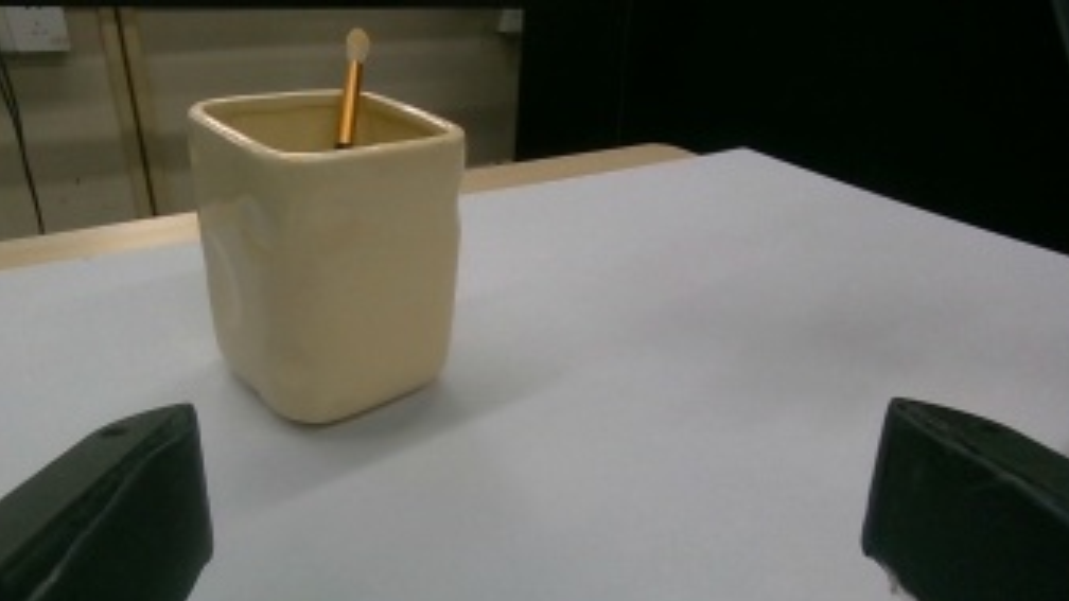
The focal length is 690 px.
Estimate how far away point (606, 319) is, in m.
0.375
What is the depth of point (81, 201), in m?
1.347
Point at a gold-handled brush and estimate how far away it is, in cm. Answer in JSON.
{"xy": [357, 39], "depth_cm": 28.5}
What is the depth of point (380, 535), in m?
0.235
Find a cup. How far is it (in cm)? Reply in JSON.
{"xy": [329, 224], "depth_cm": 22.6}
